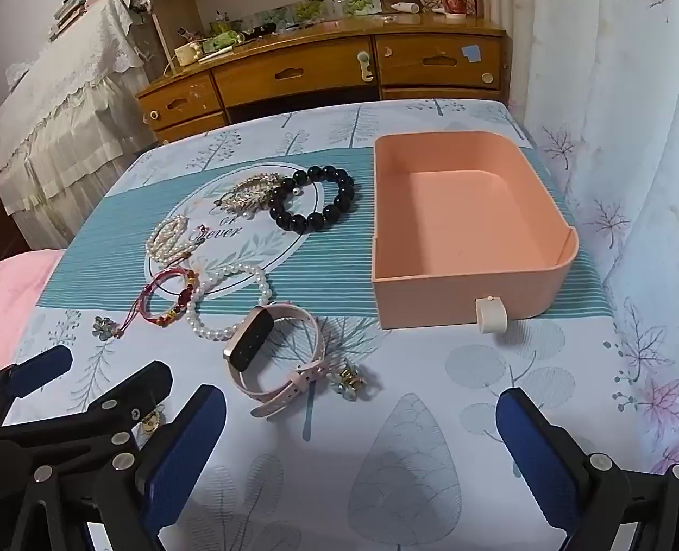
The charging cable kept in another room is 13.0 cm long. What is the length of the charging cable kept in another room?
13.0 cm

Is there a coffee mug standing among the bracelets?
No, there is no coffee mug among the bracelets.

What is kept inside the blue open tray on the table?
The tray is pinkish-orange, and it's empty.

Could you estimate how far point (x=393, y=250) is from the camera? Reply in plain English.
The depth of point (x=393, y=250) is 252 mm.

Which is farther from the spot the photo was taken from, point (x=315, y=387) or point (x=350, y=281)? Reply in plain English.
In this photo, of point (x=315, y=387) and point (x=350, y=281), the more distant one is point (x=350, y=281).

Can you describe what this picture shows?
Dark gripper jaws reach over a table with a leaf-patterned cover, where beaded jewellery and a pink-strapped watch lie near an open container, with a wooden drawer unit behind.

